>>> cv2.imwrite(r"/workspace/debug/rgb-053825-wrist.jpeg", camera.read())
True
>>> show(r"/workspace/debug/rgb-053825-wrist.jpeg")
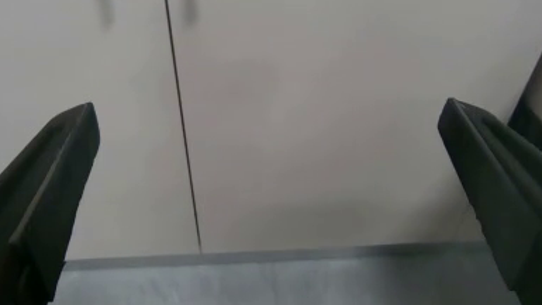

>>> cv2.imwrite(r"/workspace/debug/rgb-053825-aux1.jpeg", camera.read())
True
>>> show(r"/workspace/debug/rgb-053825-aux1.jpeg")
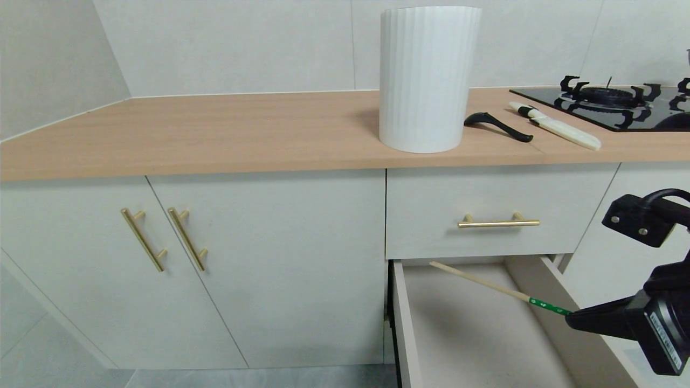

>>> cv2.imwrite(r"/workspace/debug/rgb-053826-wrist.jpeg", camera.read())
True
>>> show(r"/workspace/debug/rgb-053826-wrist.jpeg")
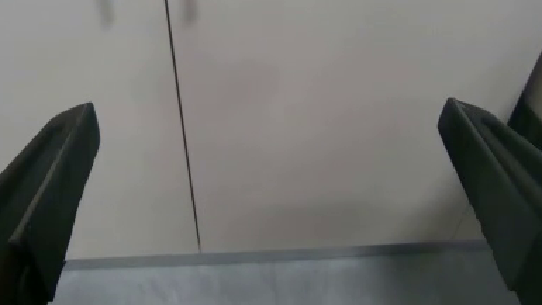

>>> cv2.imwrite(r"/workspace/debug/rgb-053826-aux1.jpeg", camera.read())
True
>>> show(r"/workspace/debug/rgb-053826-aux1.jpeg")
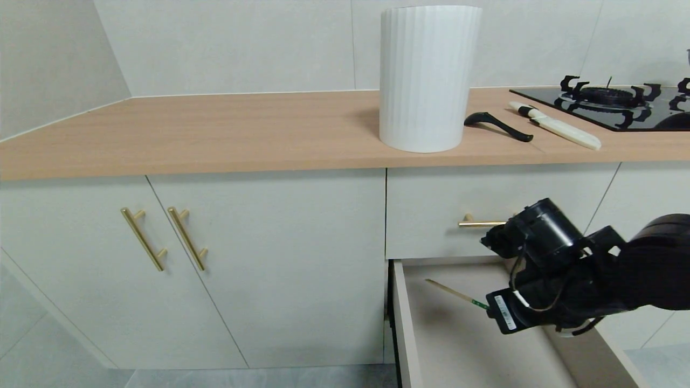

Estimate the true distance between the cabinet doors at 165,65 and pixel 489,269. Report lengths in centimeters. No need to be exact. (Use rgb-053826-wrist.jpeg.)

69 centimeters.

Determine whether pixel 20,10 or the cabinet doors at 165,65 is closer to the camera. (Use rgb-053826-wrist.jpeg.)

Pixel 20,10.

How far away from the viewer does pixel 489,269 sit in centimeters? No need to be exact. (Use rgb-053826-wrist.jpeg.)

85 centimeters.

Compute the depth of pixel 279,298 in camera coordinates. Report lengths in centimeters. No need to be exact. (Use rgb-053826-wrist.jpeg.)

80 centimeters.

